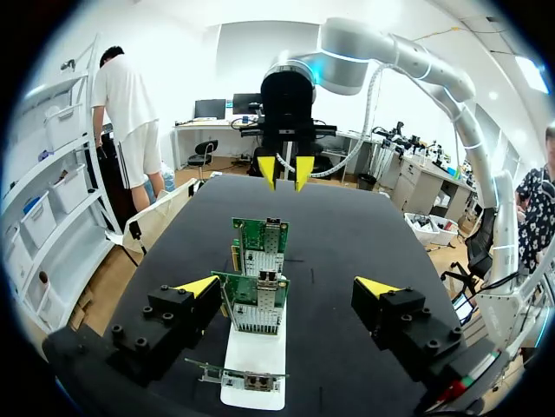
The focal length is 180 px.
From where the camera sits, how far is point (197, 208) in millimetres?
465

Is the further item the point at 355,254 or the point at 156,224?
the point at 156,224

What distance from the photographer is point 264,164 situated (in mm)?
227

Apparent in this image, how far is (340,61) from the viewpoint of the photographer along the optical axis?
0.770 ft

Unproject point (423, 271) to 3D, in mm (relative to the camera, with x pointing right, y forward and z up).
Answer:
(338, 338, -145)

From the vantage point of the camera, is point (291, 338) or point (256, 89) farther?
point (256, 89)

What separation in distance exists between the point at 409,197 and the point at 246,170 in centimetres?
223.0

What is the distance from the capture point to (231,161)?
2951 millimetres

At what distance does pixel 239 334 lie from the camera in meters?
0.209

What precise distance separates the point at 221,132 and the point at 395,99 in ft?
9.700

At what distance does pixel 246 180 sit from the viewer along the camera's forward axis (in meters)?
0.628

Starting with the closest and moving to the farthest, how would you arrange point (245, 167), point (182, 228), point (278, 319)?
point (278, 319)
point (182, 228)
point (245, 167)

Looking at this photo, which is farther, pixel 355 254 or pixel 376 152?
pixel 376 152

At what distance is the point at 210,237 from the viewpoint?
37.9cm

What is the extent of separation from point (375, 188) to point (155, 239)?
2.587m

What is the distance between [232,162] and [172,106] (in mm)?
1409

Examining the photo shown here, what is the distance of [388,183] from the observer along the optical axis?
211.7 centimetres

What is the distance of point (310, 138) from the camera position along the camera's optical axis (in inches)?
9.55

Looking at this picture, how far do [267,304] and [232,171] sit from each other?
2.667 meters

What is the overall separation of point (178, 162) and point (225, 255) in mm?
2760

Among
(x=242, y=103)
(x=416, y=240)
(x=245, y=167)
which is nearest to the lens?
(x=416, y=240)

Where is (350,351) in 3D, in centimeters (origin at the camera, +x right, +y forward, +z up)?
(9.7, 20.2, -20.7)

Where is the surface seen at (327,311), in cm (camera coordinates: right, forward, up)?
(6.8, 26.4, -16.3)
